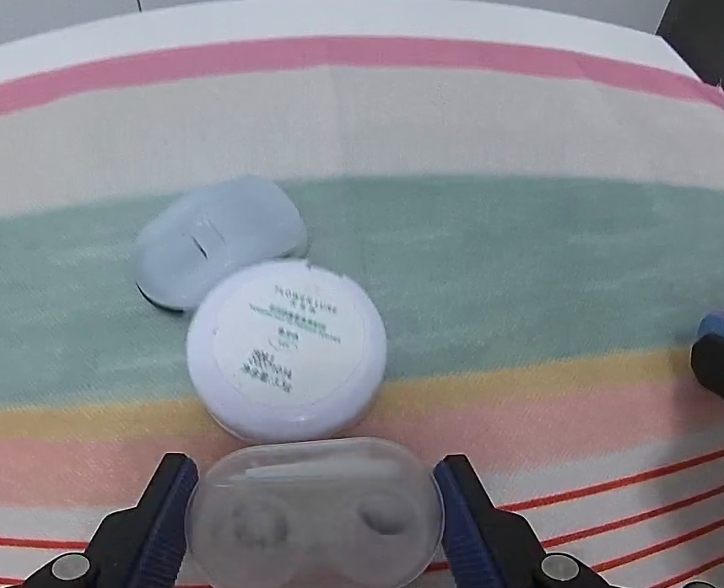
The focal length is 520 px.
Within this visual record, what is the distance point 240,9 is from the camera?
27.6 cm

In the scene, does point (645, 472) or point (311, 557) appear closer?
point (311, 557)

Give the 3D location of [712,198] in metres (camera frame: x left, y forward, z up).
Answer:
(-0.184, 0.224, 0.053)

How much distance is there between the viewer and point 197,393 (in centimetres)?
13.2

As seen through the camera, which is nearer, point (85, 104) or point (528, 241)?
point (528, 241)

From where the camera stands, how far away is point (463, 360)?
16.0 cm

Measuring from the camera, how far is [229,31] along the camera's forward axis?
26.0 cm

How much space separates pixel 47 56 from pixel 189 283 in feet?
0.71

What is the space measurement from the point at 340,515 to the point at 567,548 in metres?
0.07

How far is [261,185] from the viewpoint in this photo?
175mm

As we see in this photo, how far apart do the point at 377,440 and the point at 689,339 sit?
0.451ft

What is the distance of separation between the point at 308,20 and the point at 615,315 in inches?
8.90

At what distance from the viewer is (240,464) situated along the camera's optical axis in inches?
4.37

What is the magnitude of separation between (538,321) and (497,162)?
7.8 centimetres

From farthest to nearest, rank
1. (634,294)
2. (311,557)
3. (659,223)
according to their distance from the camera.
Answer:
1. (659,223)
2. (634,294)
3. (311,557)

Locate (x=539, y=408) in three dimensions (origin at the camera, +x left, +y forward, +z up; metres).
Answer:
(-0.056, 0.153, -0.035)

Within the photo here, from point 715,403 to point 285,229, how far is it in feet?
0.56

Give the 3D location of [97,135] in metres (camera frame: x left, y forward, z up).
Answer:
(0.117, 0.205, 0.074)

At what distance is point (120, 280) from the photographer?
0.16 meters

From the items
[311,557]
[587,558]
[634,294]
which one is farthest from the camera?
[634,294]

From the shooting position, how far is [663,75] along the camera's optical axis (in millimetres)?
291

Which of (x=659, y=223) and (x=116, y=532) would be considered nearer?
(x=116, y=532)

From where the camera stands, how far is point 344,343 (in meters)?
0.14
